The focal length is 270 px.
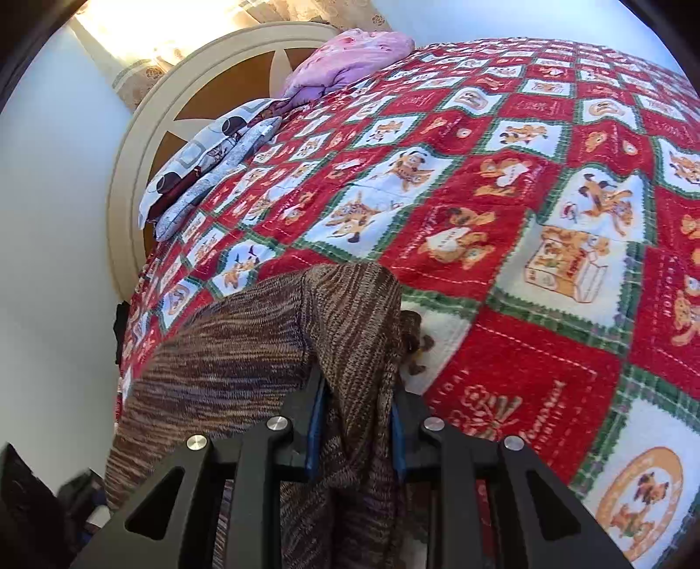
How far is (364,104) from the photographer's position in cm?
43.5

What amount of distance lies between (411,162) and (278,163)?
34.5 cm

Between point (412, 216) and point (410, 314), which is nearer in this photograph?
point (410, 314)

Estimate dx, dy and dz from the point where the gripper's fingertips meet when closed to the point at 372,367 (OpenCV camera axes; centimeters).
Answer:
(0.6, -1.2, -3.3)

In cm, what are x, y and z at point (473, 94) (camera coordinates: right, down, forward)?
(17.2, -29.5, 26.9)

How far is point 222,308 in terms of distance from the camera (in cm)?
16.0

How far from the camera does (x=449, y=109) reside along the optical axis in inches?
10.57

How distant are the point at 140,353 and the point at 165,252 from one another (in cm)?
41.3

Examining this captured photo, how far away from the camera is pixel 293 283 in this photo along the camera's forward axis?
13.5 cm

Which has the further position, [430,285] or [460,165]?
[460,165]

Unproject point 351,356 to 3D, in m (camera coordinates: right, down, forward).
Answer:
(-0.001, 0.020, 0.097)

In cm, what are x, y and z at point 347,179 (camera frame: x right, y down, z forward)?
(-0.5, -12.8, 26.2)

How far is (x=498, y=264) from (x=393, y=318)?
0.075m

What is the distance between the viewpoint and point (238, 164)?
2.046 feet

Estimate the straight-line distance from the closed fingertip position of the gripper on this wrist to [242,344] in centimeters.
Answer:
6.2

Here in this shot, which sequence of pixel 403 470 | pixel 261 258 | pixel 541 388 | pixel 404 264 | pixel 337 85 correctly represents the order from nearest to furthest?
pixel 403 470
pixel 541 388
pixel 404 264
pixel 261 258
pixel 337 85

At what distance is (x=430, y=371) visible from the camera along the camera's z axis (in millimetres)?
126

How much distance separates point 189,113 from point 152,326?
38.10 inches

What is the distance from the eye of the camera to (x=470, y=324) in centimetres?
12.8

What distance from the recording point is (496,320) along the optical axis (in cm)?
12.2

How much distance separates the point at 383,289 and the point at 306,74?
1061 mm

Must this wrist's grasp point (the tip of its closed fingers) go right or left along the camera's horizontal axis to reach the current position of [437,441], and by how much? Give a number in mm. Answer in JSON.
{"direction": "right", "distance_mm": 23}

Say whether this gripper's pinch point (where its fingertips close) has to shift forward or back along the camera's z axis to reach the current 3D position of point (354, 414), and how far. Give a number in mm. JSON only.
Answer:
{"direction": "back", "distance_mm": 42}

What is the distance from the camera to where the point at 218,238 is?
1.240 ft

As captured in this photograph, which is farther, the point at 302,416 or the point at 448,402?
the point at 448,402

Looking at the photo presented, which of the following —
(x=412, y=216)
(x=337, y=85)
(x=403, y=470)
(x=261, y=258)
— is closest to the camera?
(x=403, y=470)

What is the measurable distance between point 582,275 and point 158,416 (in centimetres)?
26.3
